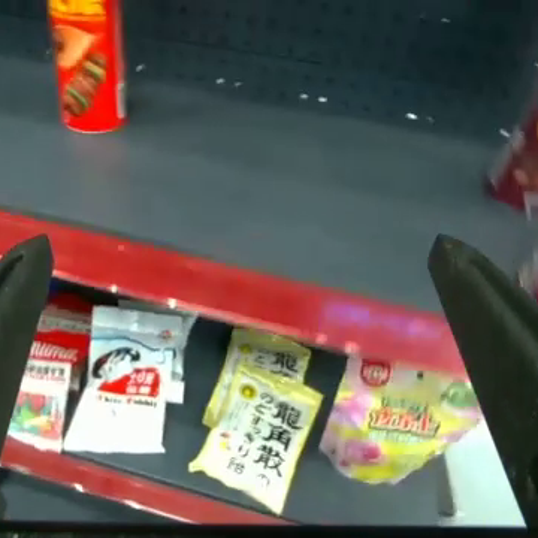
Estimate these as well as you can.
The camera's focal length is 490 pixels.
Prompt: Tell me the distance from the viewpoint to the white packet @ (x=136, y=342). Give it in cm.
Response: 75.3 centimeters

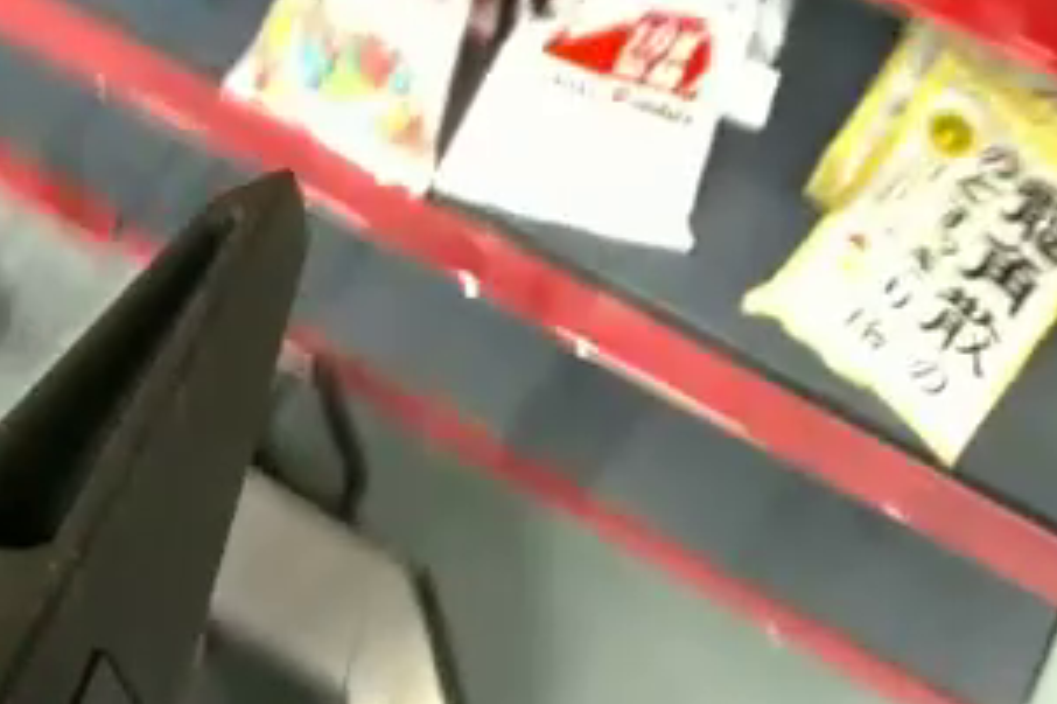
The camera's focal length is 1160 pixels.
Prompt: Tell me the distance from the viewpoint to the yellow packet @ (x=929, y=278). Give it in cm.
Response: 58.5 centimeters

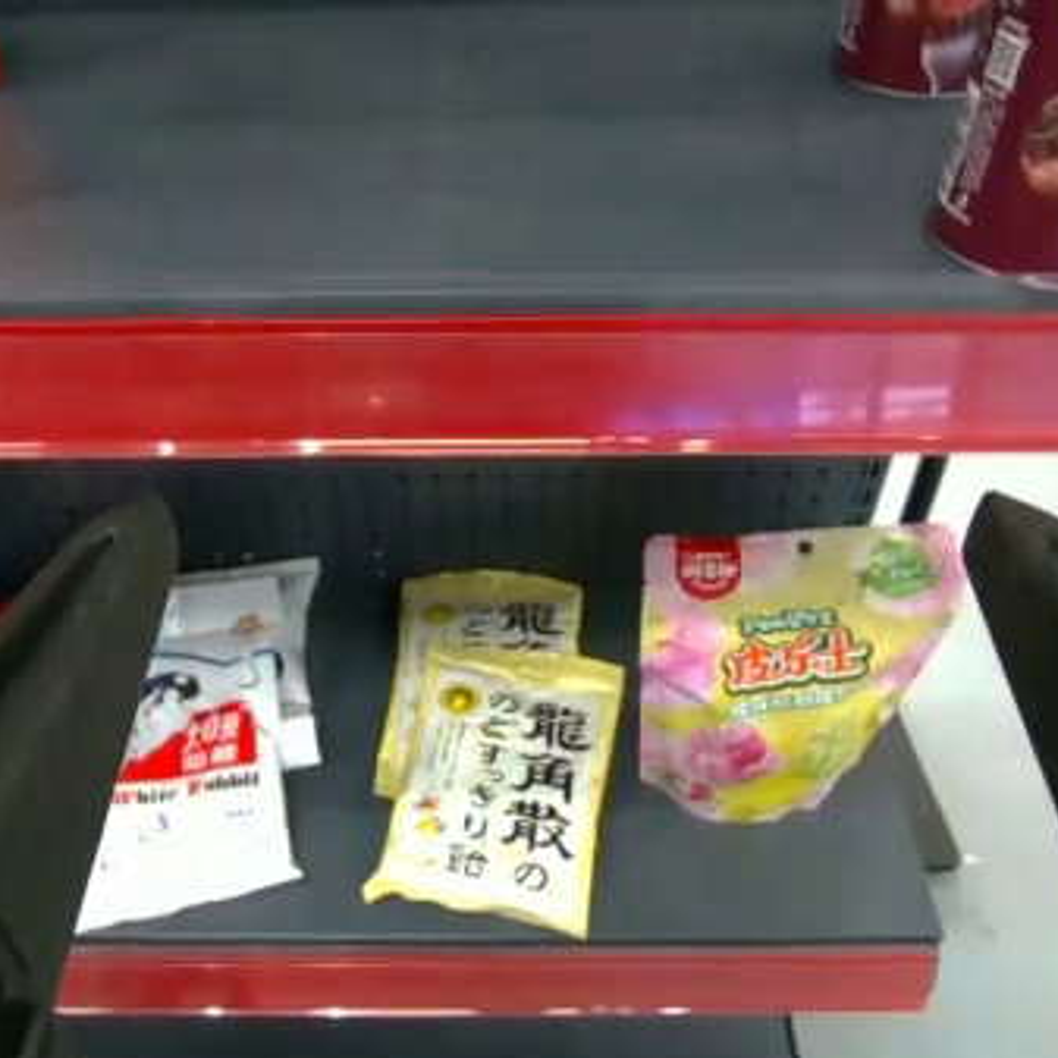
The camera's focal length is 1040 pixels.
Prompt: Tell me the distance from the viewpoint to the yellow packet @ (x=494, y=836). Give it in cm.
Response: 61.9 centimeters

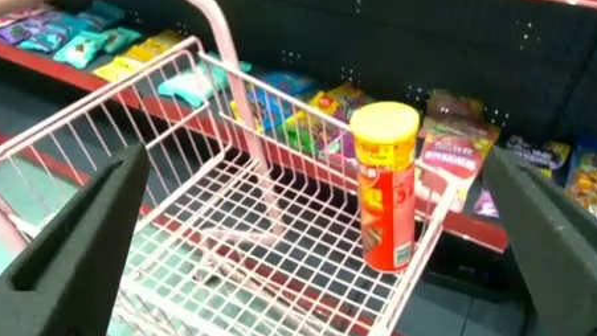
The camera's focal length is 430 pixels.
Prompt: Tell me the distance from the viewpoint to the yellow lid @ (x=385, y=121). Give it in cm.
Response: 44.8 centimeters

